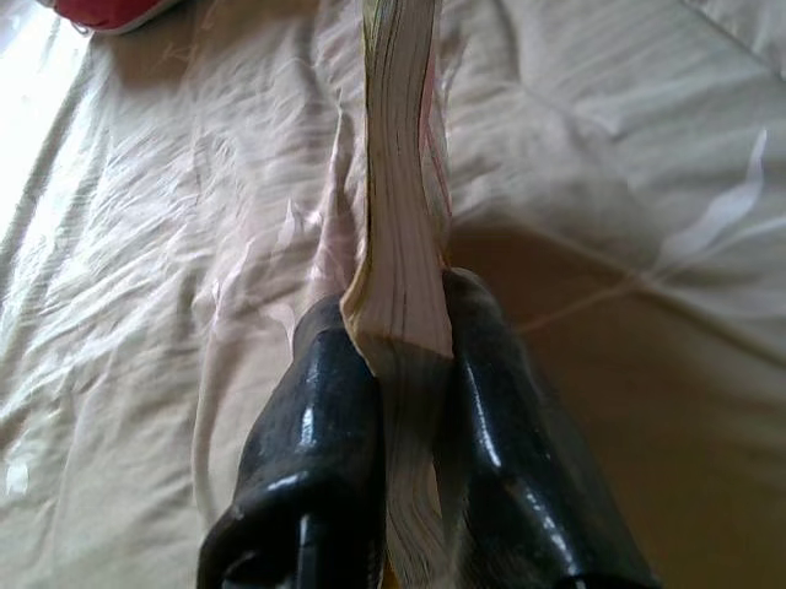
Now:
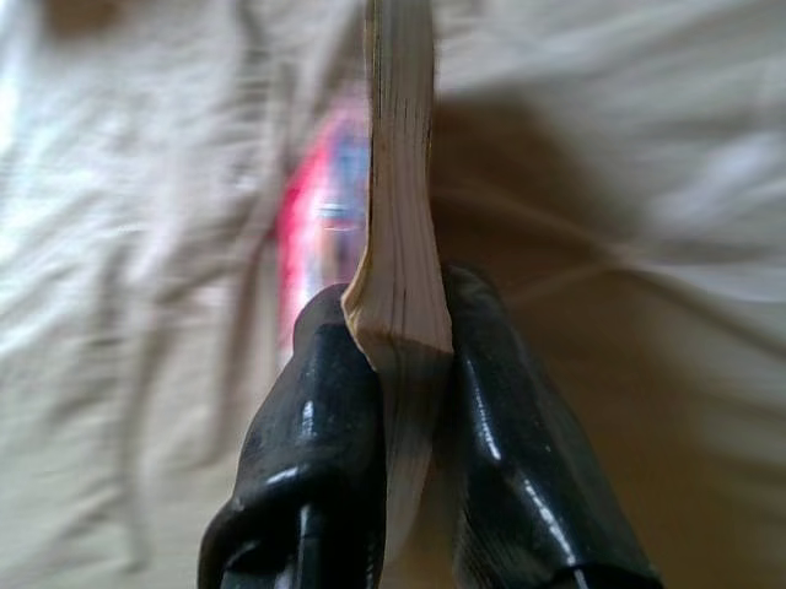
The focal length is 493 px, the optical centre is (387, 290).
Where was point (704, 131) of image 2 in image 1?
[706, 181]
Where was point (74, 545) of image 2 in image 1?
[152, 528]
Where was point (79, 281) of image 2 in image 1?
[156, 299]
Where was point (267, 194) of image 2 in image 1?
[330, 226]
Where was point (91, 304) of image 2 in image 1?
[165, 318]
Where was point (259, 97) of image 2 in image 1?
[320, 143]
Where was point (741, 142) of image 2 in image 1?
[736, 191]
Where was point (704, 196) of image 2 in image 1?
[707, 233]
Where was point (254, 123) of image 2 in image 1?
[317, 165]
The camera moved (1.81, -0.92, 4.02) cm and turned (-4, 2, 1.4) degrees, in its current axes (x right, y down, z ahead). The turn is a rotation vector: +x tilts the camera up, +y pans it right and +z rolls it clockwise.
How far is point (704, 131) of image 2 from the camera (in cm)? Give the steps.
Match in image 1: (706, 181)
Lens distortion: small
Without the rotation = (706, 181) rotated by (4, -2, -1.4) degrees = (685, 139)
Disparity in x = 685 - 704 = -19 px
Pixels from centre = 685 - 387 = 298 px
Depth = (focal length * move right - pixels from centre * move ahead) / disparity = (493 * 1.81 - 298 * 4.02) / (-19) = (892.33 - 1197.96) / (-19) = -305.63 / (-19) = 16.1 cm
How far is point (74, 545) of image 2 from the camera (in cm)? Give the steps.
Match in image 1: (152, 528)
Lens distortion: small
Without the rotation = (152, 528) rotated by (4, -2, -1.4) degrees = (144, 496)
Disparity in x = 144 - 74 = 70 px
Pixels from centre = 144 - 387 = -243 px
Depth = (focal length * move right - pixels from centre * move ahead) / disparity = (493 * 1.81 - (-243) * 4.02) / 70 = (892.33 - (-976.86)) / 70 = 1869.19 / 70 = 26.7 cm
